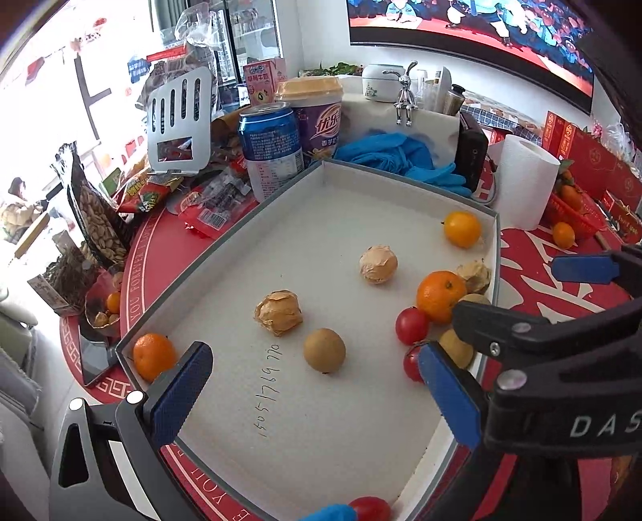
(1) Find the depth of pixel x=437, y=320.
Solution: 14.4 centimeters.
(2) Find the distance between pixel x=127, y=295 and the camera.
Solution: 20.8 centimeters.
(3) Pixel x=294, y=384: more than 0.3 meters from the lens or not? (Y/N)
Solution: N.
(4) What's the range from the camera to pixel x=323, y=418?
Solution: 12.8 centimeters.
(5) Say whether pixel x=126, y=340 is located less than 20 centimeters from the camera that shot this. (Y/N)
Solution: Y.
